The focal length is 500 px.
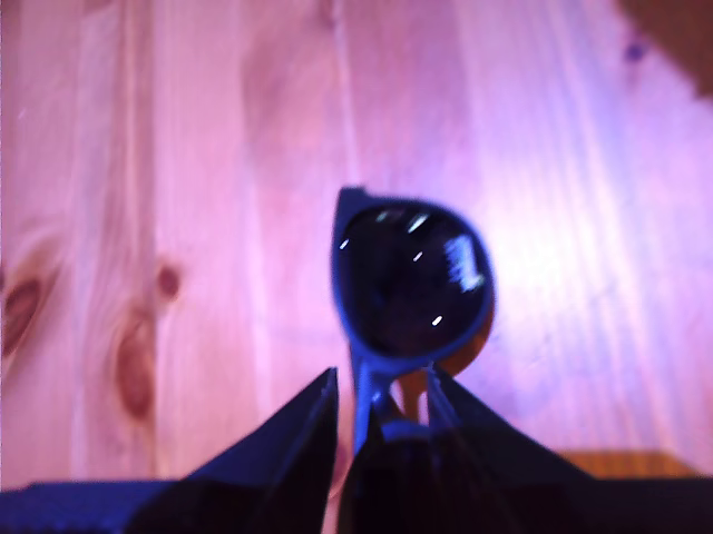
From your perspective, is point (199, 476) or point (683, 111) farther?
point (683, 111)

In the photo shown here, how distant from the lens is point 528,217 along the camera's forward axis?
16.3 cm

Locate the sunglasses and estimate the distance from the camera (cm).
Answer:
[412, 278], 15.8 cm

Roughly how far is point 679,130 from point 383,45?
0.106 m

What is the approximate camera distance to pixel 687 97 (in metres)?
0.152

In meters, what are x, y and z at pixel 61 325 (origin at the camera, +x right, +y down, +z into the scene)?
(-0.138, 0.024, 0.231)

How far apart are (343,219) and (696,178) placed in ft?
0.344

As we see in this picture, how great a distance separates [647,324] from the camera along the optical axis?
5.75 inches

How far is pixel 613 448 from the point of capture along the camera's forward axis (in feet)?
0.472

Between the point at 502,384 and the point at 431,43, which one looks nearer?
the point at 502,384

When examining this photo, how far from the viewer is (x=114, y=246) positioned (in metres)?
0.227

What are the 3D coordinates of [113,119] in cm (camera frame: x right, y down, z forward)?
(-12.0, -7.3, 24.2)

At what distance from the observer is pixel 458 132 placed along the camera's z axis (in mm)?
177

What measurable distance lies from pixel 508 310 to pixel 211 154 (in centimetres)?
13.9

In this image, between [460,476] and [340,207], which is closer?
[460,476]

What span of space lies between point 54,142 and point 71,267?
2.72 inches

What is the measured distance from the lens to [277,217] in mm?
198

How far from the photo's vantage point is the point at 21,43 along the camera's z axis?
0.917 ft
